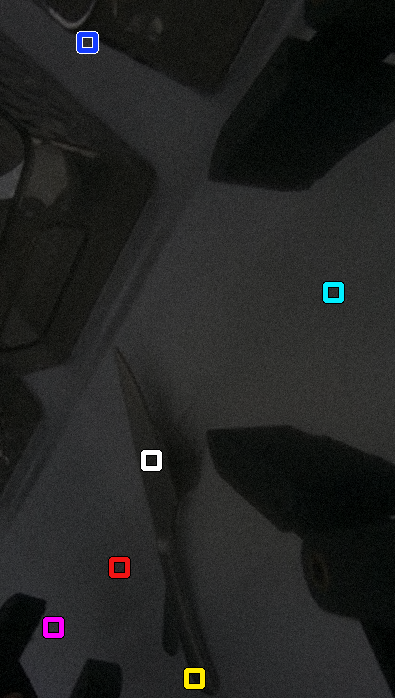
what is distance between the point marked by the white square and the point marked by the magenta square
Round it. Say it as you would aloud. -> Twenty-five centimetres.
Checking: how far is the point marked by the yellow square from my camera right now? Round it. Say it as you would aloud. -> Twenty-seven centimetres.
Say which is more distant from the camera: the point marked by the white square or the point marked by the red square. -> The point marked by the red square.
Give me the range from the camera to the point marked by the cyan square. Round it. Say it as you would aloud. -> Eighteen centimetres.
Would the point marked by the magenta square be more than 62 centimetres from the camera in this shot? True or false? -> False.
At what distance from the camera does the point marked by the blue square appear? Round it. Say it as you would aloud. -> Twenty-three centimetres.
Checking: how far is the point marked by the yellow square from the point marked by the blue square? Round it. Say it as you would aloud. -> Thirty-nine centimetres.
